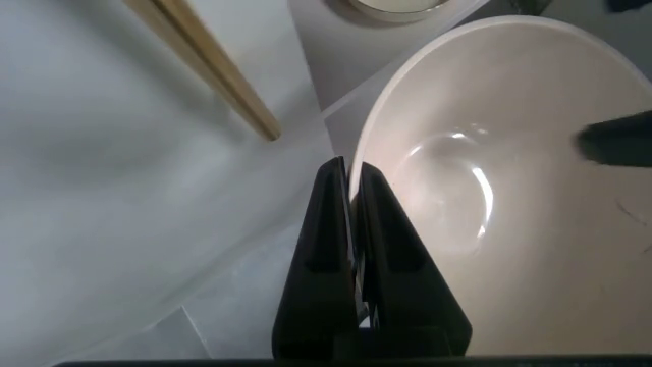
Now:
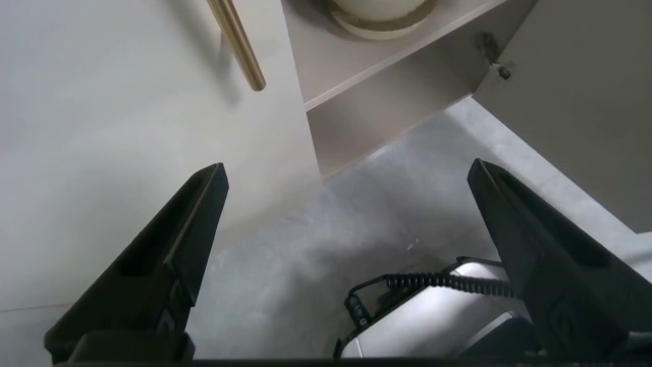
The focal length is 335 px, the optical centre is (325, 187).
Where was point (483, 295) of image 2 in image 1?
hidden
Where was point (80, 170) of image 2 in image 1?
[56, 248]
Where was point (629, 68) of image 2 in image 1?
out of view
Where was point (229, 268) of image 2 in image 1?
[251, 271]
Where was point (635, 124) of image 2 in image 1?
out of view
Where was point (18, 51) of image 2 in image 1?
out of view
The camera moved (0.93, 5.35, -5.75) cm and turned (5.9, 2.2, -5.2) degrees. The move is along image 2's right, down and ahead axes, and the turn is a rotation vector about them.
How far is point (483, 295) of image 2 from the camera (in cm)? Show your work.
Match in image 1: hidden, so can't triangulate
Depth by eye ≈ 47.6 cm
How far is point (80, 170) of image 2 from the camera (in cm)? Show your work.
Match in image 1: (56, 248)
Lens distortion: small
Corrected for the turn = (56, 248) rotated by (-5.9, -2.2, 5.2) degrees = (22, 260)
Disparity in y = 260 − 170 = 90 px
Pixels from centre = 260 − 187 = 73 px
Depth = (focal length × move down − pixels from centre × move ahead) / disparity = (335 × 5.35 − 73 × (-5.75)) / 90 = (1792.25 − (-419.75)) / 90 = 2212 / 90 = 24.6 cm
